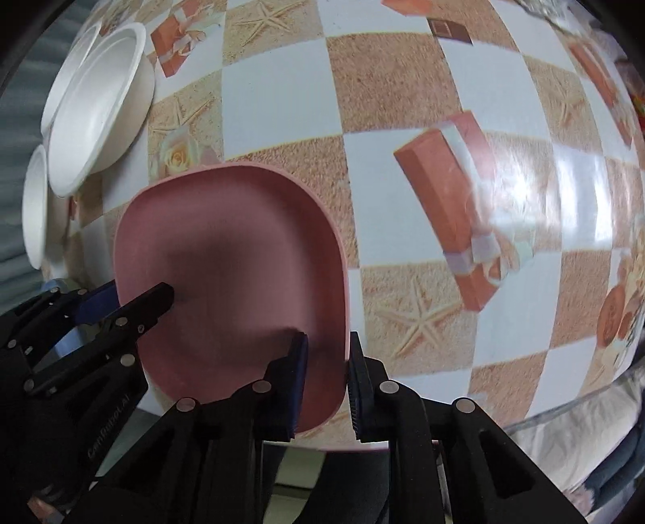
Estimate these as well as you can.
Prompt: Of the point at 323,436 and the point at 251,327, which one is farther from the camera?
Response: The point at 323,436

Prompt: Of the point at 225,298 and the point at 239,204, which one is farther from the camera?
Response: The point at 225,298

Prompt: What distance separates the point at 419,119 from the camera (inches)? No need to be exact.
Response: 5 inches

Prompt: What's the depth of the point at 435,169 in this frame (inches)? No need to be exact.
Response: 5 inches

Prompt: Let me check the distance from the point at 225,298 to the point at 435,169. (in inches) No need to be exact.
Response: 6 inches

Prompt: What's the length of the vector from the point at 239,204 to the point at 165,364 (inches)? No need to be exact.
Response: 5 inches

